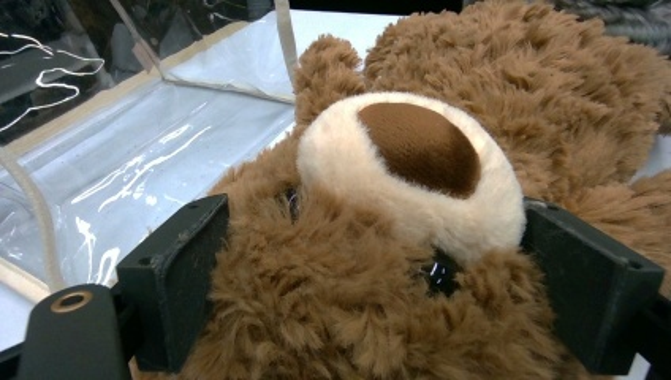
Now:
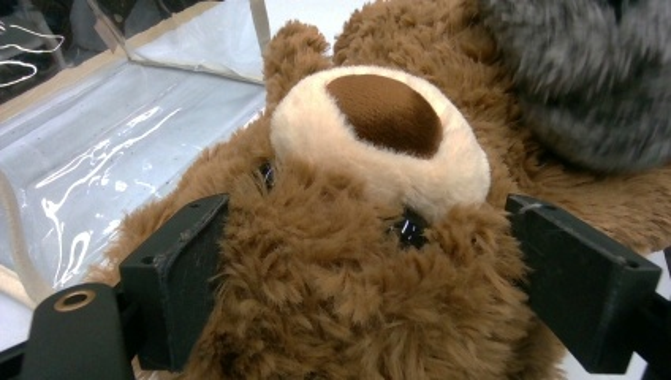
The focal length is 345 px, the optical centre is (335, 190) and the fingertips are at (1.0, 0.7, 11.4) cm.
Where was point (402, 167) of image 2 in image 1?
[435, 206]
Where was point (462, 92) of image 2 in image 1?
[502, 121]
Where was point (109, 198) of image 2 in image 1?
[139, 214]
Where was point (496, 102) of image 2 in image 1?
[538, 133]
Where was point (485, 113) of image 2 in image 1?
[525, 143]
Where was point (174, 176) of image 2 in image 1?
[201, 193]
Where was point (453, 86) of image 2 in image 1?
[492, 113]
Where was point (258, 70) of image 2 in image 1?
[285, 89]
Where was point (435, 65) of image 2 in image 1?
[475, 90]
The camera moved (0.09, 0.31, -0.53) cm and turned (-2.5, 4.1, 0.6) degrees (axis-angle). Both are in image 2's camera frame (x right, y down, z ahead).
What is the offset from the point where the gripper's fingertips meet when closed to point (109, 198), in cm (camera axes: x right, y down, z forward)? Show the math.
In image 1: (139, 214)
Lens distortion: small
Corrected for the turn = (139, 214) rotated by (2.5, -4.1, -0.6) degrees = (106, 202)
Parallax in y = 202 - 198 = 4 px, too small to triangulate
Depth by eye ~ 24.1 cm
Right of the camera ~ -16.0 cm
Down from the camera ~ 0.6 cm
Offset = (right, down, depth) - fingertips = (-16.0, 0.6, 24.1) - (1.0, 0.7, 11.4) = (-17.0, -0.1, 12.7) cm
Would closing now pinch that exact spot? no
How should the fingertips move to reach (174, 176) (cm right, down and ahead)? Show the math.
In image 1: (201, 193)
Lens distortion: small
Corrected for the turn = (201, 193) rotated by (2.5, -4.1, -0.6) degrees = (172, 179)
Parallax in y = 179 - 176 = 3 px, too small to triangulate
Depth by eye ~ 25.2 cm
Right of the camera = (x - centre x) * depth / focal length = (174 - 335) * 25.2 / 345 = -11.8 cm
Down from the camera = (y - centre y) * depth / focal length = (176 - 190) * 25.2 / 345 = -1.0 cm
Offset = (right, down, depth) - fingertips = (-11.8, -1.0, 25.2) - (1.0, 0.7, 11.4) = (-12.8, -1.7, 13.8) cm
Would closing now pinch that exact spot? no
